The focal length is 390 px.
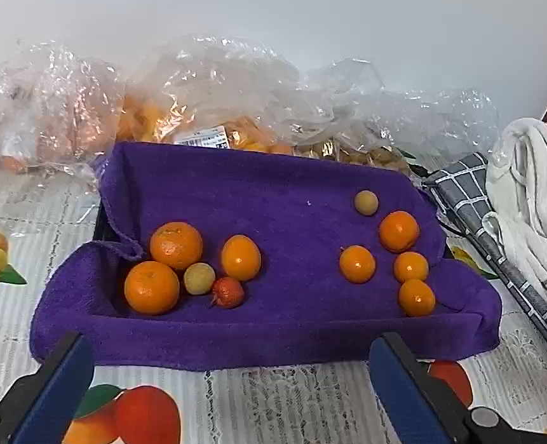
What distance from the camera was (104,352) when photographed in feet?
0.76

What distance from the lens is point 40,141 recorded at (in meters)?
0.33

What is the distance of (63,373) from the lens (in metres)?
0.08

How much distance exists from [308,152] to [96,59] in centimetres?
26.6

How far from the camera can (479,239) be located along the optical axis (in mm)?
422

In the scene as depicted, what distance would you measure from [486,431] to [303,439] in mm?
198

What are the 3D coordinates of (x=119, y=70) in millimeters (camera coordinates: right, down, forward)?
(-171, -174, 397)

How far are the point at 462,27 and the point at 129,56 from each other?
1.499 ft

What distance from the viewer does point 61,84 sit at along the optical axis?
0.34 m

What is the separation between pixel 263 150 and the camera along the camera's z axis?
0.43m

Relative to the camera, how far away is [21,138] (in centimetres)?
32.5

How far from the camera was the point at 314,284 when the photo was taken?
0.34 meters

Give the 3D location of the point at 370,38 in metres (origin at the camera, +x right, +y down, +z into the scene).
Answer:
(0.131, -0.239, 0.464)

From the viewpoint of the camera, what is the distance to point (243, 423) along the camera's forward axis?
0.769 feet

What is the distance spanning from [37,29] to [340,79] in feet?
1.20

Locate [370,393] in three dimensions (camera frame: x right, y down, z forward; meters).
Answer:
(0.076, 0.129, 0.272)

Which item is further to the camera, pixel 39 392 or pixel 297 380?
pixel 297 380

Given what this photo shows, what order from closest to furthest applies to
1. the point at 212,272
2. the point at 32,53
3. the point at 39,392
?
the point at 39,392
the point at 212,272
the point at 32,53

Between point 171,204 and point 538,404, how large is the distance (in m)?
0.42

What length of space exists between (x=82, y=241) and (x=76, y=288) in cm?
8.7

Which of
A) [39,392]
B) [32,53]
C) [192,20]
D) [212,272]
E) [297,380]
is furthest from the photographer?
[192,20]

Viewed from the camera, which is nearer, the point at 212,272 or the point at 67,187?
the point at 212,272
